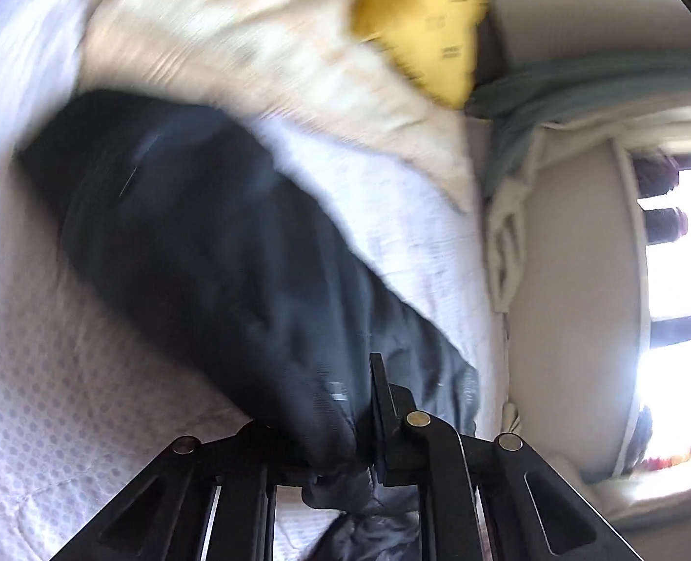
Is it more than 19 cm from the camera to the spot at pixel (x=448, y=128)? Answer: Yes
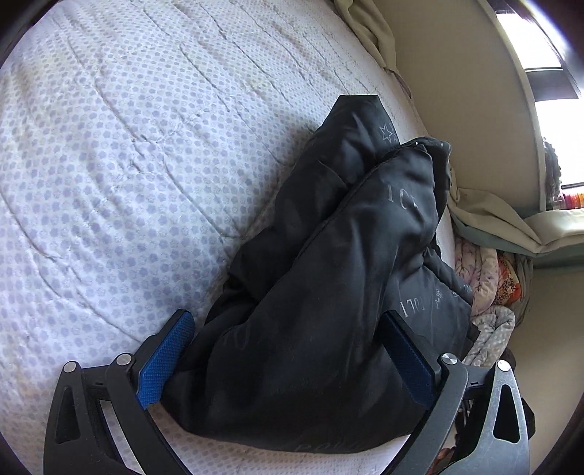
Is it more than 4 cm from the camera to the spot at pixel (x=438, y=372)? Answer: Yes
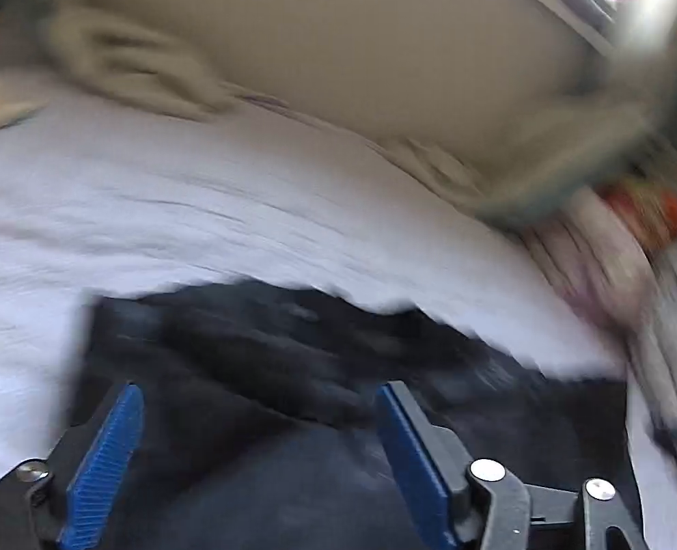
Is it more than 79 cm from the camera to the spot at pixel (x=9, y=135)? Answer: No
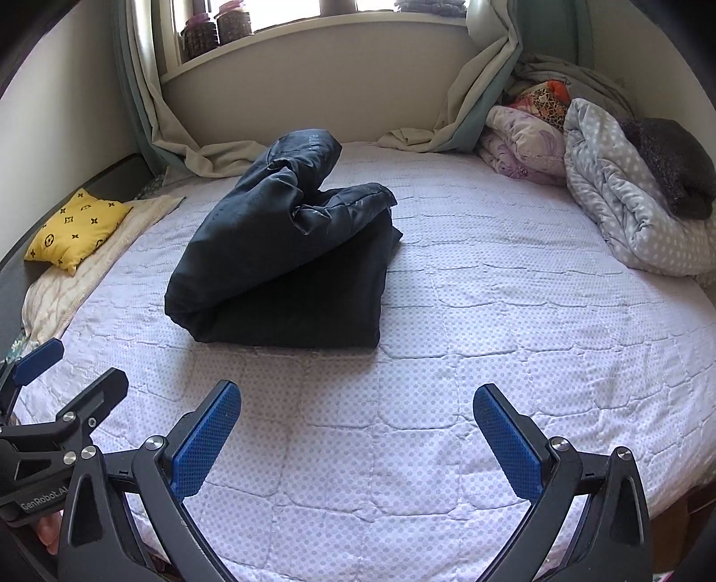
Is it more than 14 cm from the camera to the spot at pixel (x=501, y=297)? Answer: Yes
